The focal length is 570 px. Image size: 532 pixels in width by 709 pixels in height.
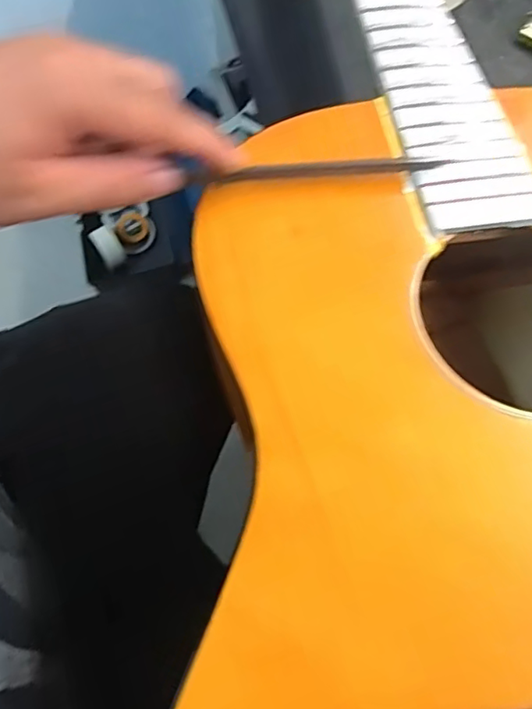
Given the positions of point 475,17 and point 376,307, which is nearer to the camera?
point 376,307

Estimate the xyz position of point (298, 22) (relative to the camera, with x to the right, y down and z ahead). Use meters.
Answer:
(0.032, -0.325, 0.518)

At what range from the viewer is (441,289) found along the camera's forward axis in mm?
348

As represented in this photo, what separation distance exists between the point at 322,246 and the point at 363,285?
0.090 ft

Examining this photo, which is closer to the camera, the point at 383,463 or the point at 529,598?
the point at 529,598

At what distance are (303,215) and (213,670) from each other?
0.182 metres

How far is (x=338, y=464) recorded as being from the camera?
227 mm

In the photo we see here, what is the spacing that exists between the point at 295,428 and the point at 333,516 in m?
0.035

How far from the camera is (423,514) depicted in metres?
0.218

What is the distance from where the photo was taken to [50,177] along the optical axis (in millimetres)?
224

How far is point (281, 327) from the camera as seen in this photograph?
24.7 centimetres

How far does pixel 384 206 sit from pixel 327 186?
0.030 meters

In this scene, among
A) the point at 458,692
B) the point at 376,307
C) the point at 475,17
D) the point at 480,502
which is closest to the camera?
the point at 458,692

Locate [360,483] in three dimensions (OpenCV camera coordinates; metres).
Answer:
(0.036, 0.047, 0.225)

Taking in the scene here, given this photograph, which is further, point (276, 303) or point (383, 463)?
point (276, 303)

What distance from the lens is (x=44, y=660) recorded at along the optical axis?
0.367m

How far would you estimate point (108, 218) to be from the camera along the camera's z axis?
126.7cm

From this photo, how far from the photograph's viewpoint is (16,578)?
1.240 feet

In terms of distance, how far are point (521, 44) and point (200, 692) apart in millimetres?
506

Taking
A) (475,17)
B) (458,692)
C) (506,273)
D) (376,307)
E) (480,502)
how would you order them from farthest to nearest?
(475,17)
(506,273)
(376,307)
(480,502)
(458,692)

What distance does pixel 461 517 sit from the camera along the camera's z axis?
0.216 meters

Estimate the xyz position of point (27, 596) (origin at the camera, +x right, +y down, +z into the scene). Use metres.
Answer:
(-0.144, 0.143, 0.377)
